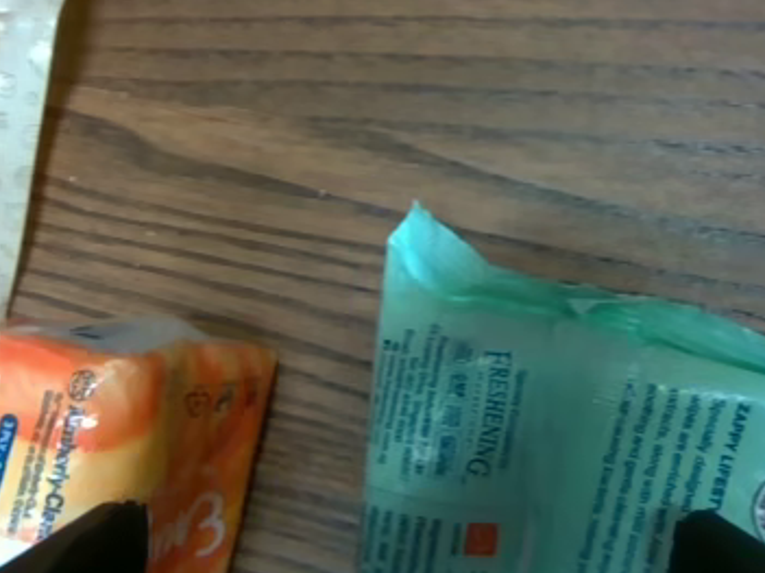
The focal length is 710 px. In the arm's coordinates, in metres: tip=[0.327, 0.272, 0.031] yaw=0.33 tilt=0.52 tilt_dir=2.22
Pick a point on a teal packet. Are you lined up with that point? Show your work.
Teal packet: at (589, 410)
Spot straight below the gripper: (426, 519)
Offset right in the image: about 0.025 m
Offset up in the image: about 0.017 m
Image right, in the arm's axes = (cos(yaw), sin(yaw)) = (cos(0.33), sin(0.33)) = (0.946, 0.324)
Image up, in the arm's axes = (-sin(yaw), cos(yaw)) = (-0.324, 0.946)
Move = offset right * image right + offset up * image up = 0.025 * (0.946, 0.324) + 0.017 * (-0.324, 0.946) = (0.018, 0.024) m
Target = tip + move = (0.327, 0.272) + (0.018, 0.024) = (0.345, 0.296) m
Distance to move = sqrt(0.018^2 + 0.024^2) = 0.030 m
Lined up (within 0.02 m)? 0.030 >= 0.02, so no
